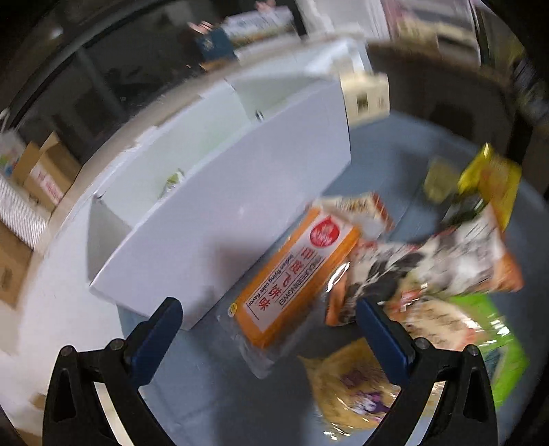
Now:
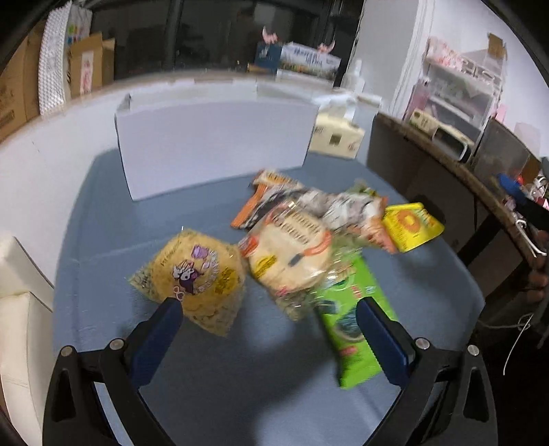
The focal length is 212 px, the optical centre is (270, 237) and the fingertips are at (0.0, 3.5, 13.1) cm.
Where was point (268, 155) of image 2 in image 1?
[311, 176]
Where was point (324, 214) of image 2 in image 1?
[449, 283]
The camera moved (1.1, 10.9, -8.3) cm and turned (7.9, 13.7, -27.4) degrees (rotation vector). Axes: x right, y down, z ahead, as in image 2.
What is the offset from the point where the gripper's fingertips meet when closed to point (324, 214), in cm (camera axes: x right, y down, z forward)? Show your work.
Same point in image 1: (449, 283)
Lens distortion: too large to triangulate
Depth ~ 19.3 cm
Right of the camera = (x - centre x) * depth / focal length = (324 - 270) * 19.3 / 212 = 4.9 cm
Down from the camera = (y - centre y) * depth / focal length = (214 - 237) * 19.3 / 212 = -2.1 cm
From the fingertips = (right, down, depth) - fingertips = (4.9, -2.1, 19.3) - (0.0, 3.5, 13.1) = (4.9, -5.6, 6.2) cm
Would the fingertips close on that exact spot? no
